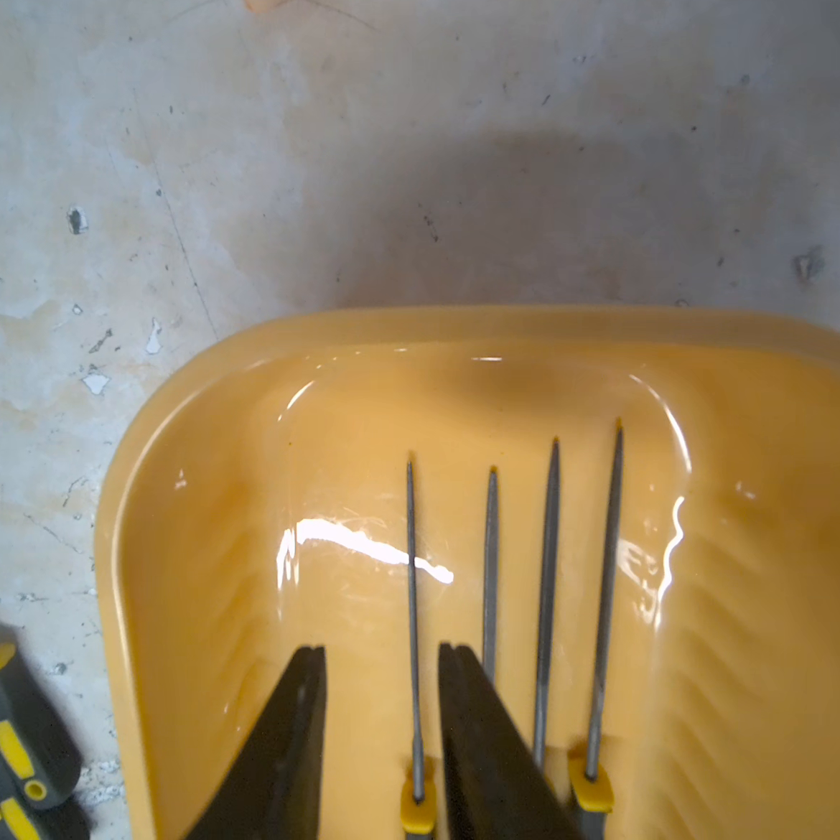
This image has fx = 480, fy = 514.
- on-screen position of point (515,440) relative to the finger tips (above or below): Above.
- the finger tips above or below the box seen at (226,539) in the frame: Below.
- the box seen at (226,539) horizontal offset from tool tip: 4 cm to the left.
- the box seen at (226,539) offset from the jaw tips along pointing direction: 5 cm.
